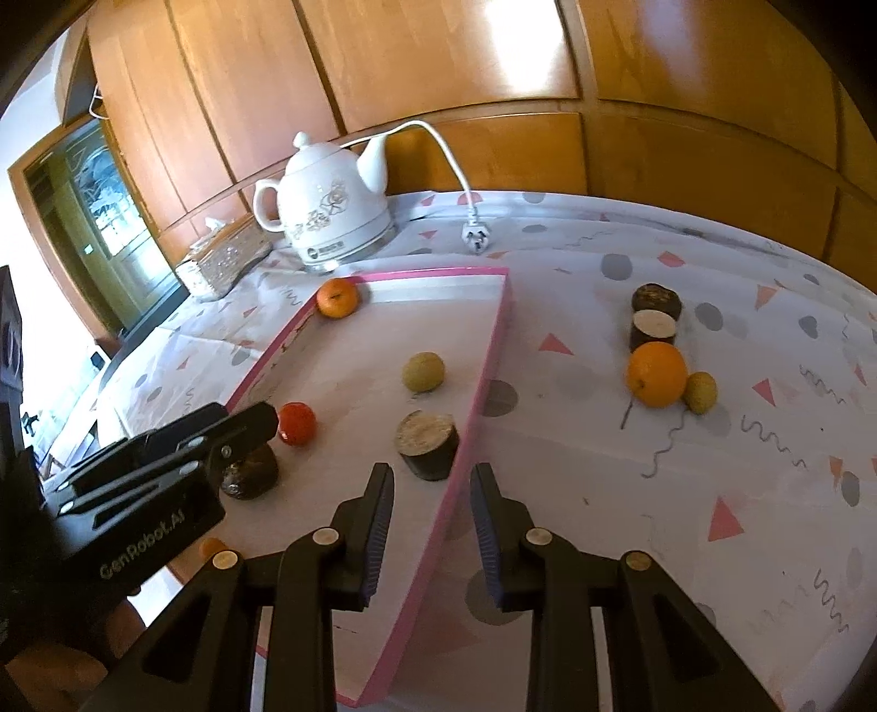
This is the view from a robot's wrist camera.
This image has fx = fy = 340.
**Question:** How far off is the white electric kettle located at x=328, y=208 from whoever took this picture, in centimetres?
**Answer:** Estimated at 37 cm.

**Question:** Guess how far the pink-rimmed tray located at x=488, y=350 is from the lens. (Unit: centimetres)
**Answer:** Roughly 20 cm.

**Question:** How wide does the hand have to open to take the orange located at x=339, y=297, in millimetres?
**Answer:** Around 45 mm across.

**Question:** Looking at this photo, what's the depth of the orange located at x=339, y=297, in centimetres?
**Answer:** It's about 30 cm away.

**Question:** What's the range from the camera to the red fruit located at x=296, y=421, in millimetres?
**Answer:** Close to 213 mm.

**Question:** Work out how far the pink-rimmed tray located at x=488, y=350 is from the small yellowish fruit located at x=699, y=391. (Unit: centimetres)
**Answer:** Somewhere around 14 cm.

